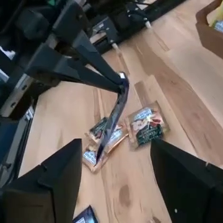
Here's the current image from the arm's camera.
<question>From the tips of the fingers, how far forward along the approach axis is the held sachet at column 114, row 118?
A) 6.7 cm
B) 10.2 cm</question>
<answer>A</answer>
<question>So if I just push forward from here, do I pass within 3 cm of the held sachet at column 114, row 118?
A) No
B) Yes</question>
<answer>B</answer>
